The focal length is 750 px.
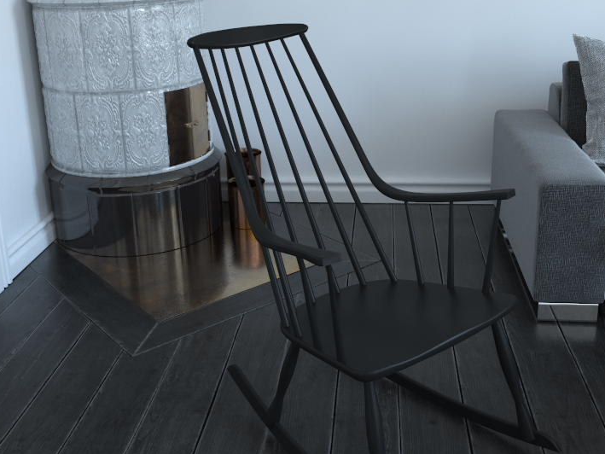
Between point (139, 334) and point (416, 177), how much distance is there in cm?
162

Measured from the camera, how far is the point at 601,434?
1.98 m

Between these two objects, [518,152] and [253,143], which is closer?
[518,152]

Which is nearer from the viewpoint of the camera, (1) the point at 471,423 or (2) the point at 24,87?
(1) the point at 471,423

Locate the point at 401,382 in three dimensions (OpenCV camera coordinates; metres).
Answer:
(0.28, 0.44, 2.18)

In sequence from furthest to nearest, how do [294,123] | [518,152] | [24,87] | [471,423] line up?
[294,123]
[24,87]
[518,152]
[471,423]

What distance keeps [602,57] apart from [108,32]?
6.02 ft

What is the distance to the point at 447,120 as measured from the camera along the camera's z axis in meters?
3.45

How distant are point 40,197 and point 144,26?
90cm

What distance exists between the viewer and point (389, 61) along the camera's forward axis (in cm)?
337

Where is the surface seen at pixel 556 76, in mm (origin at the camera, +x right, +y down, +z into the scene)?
(1125, -668, 3324)

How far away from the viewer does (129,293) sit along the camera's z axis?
277 cm

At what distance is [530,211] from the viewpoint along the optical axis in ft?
8.18

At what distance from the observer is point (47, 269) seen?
2.99 m

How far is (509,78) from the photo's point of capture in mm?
3347

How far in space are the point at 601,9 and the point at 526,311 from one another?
146 cm

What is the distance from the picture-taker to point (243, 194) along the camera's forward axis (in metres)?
1.81

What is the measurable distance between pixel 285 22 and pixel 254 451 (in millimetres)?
2056

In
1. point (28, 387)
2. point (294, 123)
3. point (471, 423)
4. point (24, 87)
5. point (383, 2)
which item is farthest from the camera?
point (294, 123)

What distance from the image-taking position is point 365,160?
2042 mm

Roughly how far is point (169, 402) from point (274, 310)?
1.97ft

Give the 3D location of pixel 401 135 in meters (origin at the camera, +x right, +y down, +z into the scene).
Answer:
(0.46, -0.43, 3.49)

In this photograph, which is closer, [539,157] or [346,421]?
[346,421]
